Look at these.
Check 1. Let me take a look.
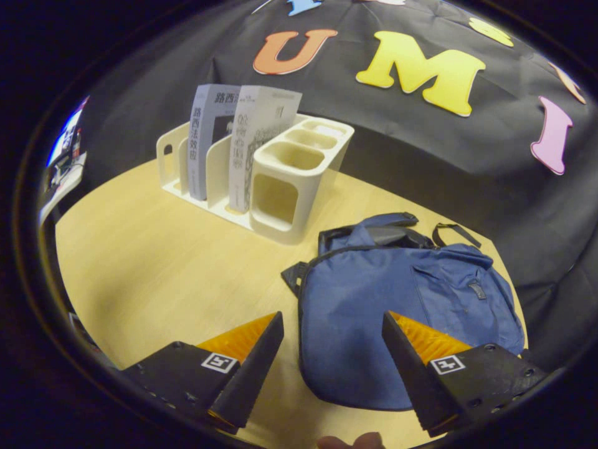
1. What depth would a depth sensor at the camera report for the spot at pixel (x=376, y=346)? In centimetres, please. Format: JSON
{"value_cm": 18.3}
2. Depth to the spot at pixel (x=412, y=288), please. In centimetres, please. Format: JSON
{"value_cm": 25.6}
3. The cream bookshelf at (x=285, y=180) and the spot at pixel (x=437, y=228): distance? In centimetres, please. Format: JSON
{"value_cm": 45.3}
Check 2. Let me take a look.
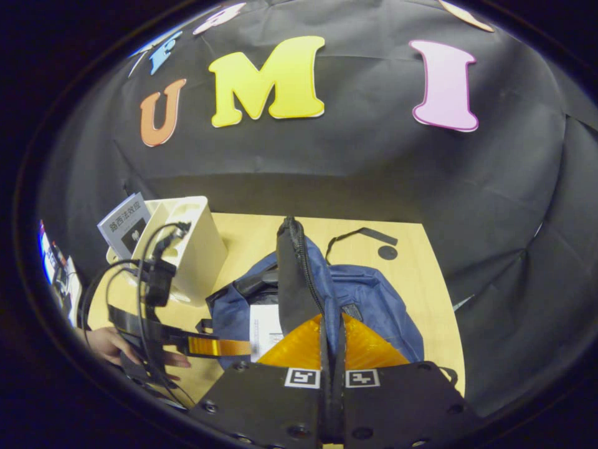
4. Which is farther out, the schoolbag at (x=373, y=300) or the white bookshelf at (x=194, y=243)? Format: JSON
{"value": "white bookshelf"}
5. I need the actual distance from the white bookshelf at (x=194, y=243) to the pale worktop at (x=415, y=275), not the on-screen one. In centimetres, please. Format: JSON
{"value_cm": 56.1}
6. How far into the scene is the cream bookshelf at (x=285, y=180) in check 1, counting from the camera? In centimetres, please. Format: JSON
{"value_cm": 30.0}
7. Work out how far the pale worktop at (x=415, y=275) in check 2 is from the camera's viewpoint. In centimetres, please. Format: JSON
{"value_cm": 46.9}
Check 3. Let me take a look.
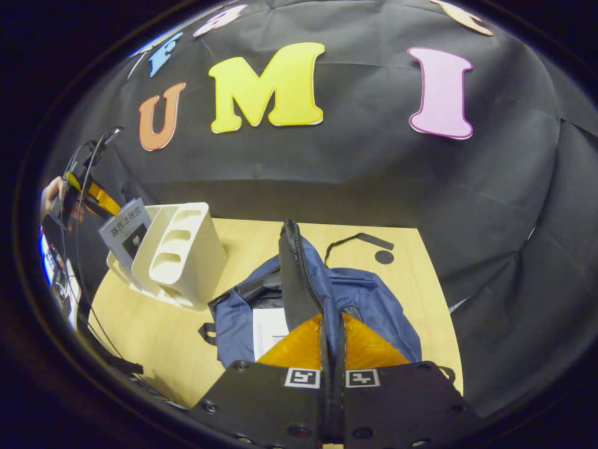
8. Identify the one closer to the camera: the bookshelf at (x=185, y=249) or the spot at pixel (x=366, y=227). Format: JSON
{"value": "bookshelf at (x=185, y=249)"}
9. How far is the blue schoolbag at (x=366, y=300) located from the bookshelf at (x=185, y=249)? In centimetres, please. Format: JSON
{"value_cm": 40.8}
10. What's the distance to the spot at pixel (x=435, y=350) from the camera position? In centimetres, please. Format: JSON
{"value_cm": 29.6}
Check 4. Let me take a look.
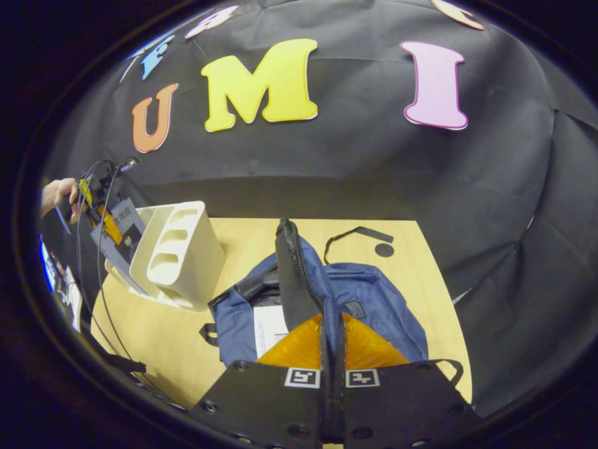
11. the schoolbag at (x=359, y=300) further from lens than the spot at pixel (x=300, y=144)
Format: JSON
{"value": false}
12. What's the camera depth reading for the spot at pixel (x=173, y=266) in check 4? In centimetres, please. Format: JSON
{"value_cm": 38.8}
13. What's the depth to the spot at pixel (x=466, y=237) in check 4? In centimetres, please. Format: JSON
{"value_cm": 55.3}
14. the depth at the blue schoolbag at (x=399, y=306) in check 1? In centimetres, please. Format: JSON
{"value_cm": 23.3}
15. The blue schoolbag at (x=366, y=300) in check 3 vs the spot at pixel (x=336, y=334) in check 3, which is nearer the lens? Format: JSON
{"value": "spot at pixel (x=336, y=334) in check 3"}
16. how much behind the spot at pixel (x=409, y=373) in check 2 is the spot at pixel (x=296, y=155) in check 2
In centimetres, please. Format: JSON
{"value_cm": 50.7}
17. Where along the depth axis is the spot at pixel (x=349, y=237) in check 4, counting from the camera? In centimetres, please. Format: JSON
{"value_cm": 62.9}
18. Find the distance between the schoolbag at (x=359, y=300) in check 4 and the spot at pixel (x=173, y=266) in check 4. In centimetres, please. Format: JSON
{"value_cm": 41.3}
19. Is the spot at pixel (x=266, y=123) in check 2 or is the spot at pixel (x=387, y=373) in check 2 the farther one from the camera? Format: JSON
{"value": "spot at pixel (x=266, y=123) in check 2"}
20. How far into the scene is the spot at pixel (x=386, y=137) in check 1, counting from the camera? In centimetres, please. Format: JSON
{"value_cm": 54.8}
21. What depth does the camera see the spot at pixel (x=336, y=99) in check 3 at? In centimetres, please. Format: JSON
{"value_cm": 43.0}
